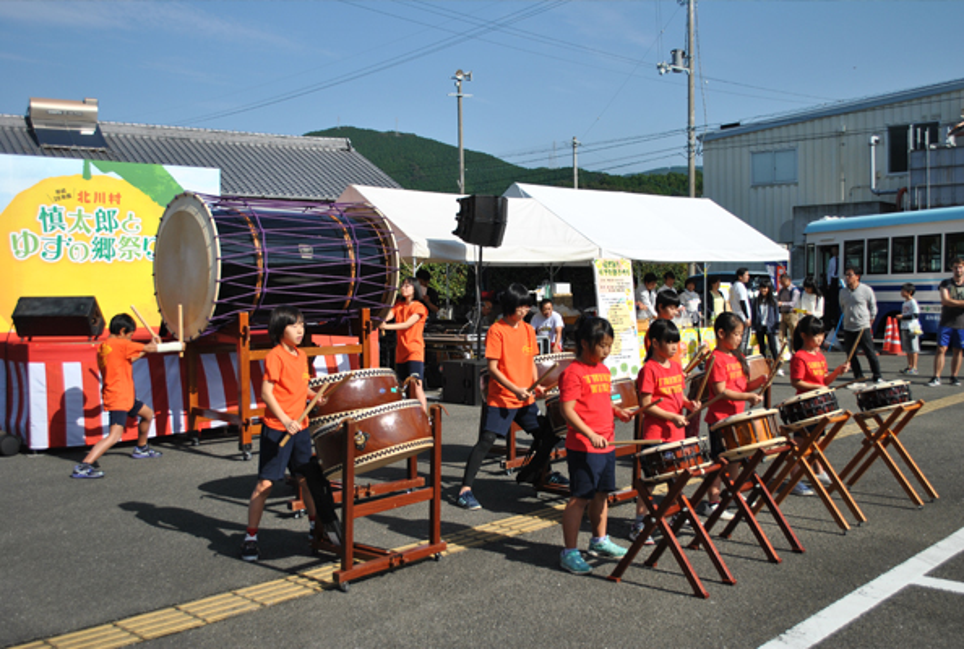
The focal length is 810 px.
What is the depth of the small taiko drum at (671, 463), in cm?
442.2
